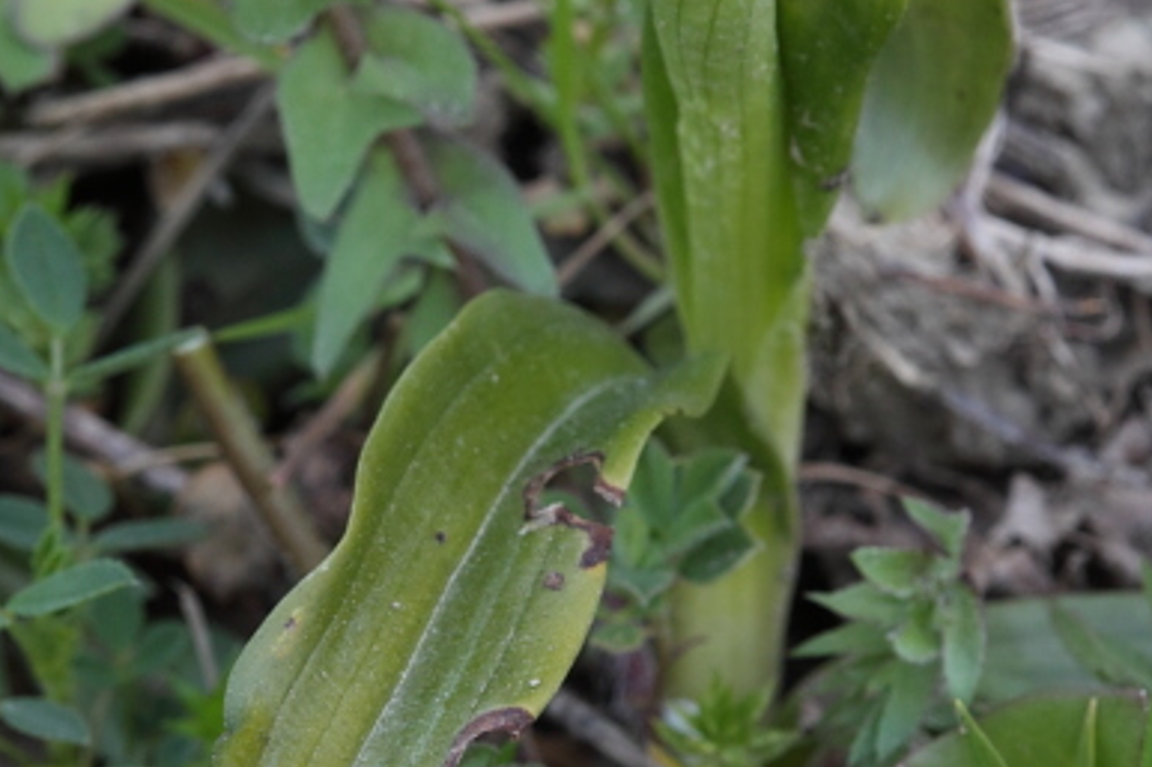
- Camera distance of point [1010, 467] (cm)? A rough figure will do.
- 31 centimeters.
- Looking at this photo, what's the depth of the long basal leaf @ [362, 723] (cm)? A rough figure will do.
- 22 centimeters.
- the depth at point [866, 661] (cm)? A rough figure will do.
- 26 centimeters.
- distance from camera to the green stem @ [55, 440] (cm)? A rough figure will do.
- 27 centimeters.
